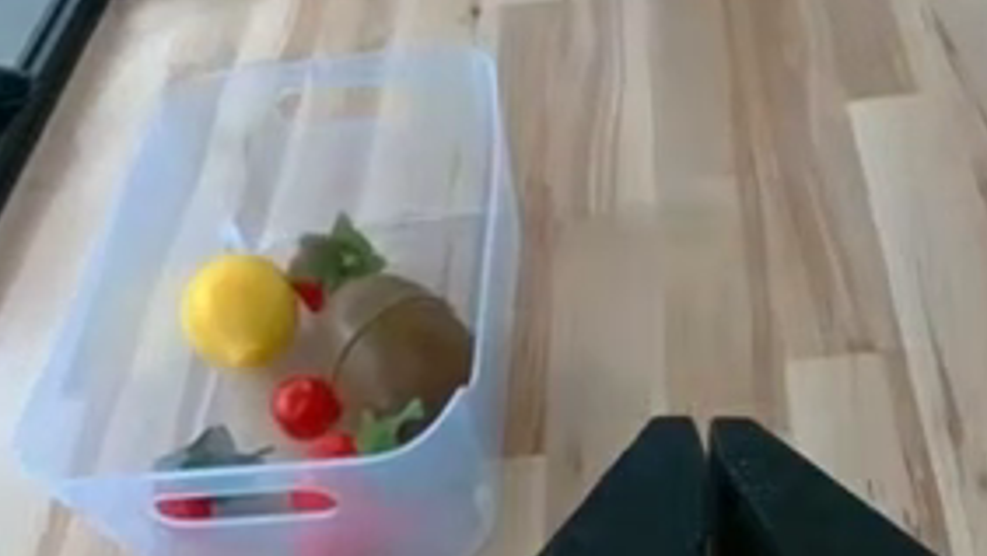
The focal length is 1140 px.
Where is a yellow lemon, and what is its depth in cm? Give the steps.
Location: (239, 302)
Edges: (183, 311), (299, 311)
Apparent span = 299 - 183 = 116 px
True span ≈ 4.2 cm
Depth = focal length · true span / apparent span = 1140 · 4.2 / 116 = 41.3 cm
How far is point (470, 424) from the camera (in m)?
0.359
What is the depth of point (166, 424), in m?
0.447
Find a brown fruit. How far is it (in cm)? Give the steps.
Location: (404, 344)
Edges: (331, 337), (469, 358)
Apparent span = √((469 - 331)² + (358 - 337)²) = 140 px
True span ≈ 4.9 cm
Depth = focal length · true span / apparent span = 1140 · 4.9 / 140 = 39.9 cm
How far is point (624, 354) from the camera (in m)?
0.440
